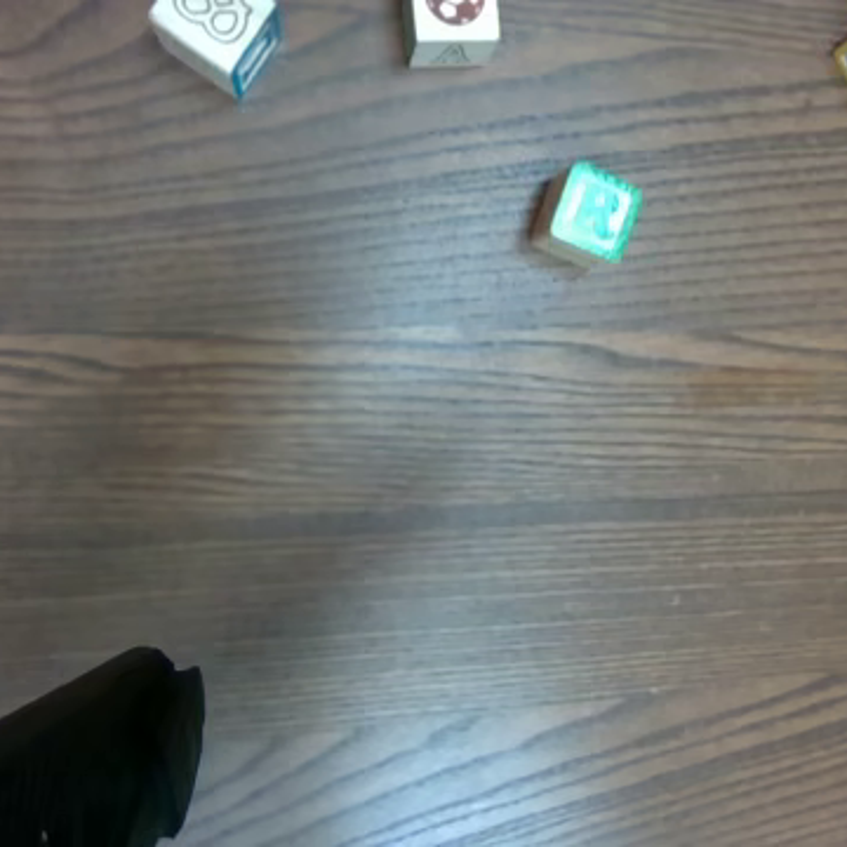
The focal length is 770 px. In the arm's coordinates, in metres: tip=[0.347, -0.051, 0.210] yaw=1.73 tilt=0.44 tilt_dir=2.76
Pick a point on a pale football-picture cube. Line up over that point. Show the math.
Pale football-picture cube: pixel (591, 203)
Spot straight below the gripper: (384, 465)
Error right in the picture ≈ 0.074 m
Error up in the picture ≈ 0.102 m
Picture right, in the arm's axes = (cos(yaw), sin(yaw)) = (cos(1.73), sin(1.73)) = (-0.159, 0.987)
Picture up, in the arm's axes = (-sin(yaw), cos(yaw)) = (-0.987, -0.159)
Move = error right × picture right + error up × picture up = 0.074 × (-0.159, 0.987) + 0.102 × (-0.987, -0.159) = (-0.112, 0.057) m
Goal = tip + move = (0.347, -0.051) + (-0.112, 0.057) = (0.235, 0.006) m
Distance to move = √((-0.112)² + 0.057²) = 0.126 m
Already lined up (within 0.02 m)? 0.126 ≥ 0.02, so no
